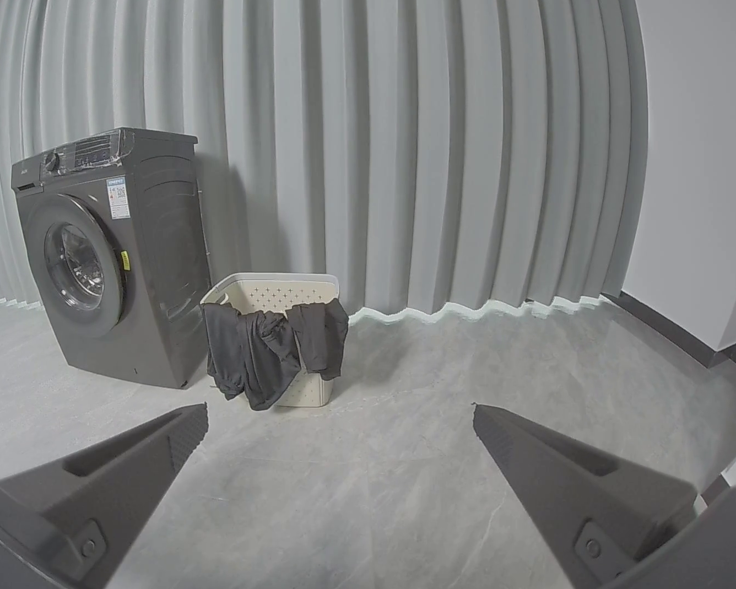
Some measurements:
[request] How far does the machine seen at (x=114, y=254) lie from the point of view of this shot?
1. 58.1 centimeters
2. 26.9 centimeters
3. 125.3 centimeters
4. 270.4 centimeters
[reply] 1.
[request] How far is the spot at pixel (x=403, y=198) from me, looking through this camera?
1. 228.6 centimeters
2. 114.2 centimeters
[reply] 2.
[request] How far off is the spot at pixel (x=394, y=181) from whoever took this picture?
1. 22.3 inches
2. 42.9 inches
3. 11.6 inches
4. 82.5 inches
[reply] 2.
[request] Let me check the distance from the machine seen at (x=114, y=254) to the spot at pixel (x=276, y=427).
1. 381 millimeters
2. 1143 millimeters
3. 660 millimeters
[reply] 3.
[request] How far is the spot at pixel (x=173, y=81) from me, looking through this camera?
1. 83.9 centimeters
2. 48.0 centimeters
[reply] 1.
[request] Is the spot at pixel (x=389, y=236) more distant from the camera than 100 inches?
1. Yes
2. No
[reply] 2.
